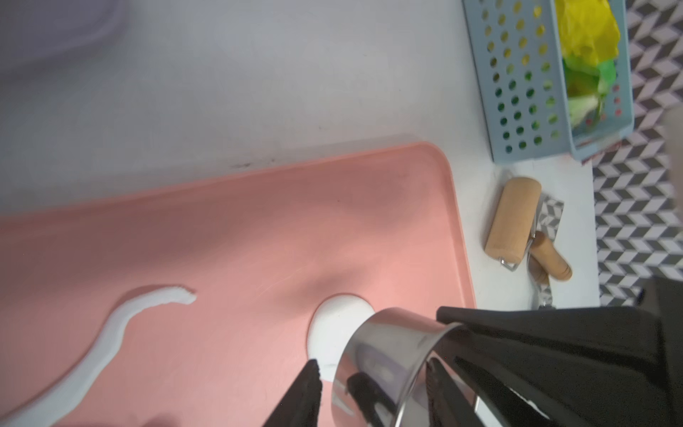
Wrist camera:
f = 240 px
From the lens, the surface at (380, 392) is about 9.0 centimeters away.
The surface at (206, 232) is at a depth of 15.5 centimeters.
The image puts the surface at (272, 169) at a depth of 17.1 centimeters.
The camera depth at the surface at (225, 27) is 16.1 centimeters.
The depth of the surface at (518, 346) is 9.2 centimeters.
